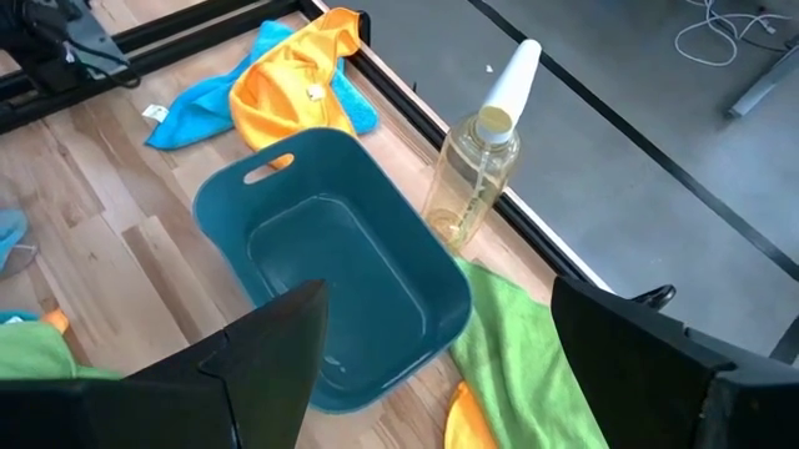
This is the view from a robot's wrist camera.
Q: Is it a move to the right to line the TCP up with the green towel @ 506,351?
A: Yes.
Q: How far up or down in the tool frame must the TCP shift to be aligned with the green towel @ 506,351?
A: 24.8 cm down.
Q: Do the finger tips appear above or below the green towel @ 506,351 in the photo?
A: Above.
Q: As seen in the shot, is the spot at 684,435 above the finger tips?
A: No.
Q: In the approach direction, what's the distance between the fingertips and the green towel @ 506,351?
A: 29.6 cm.
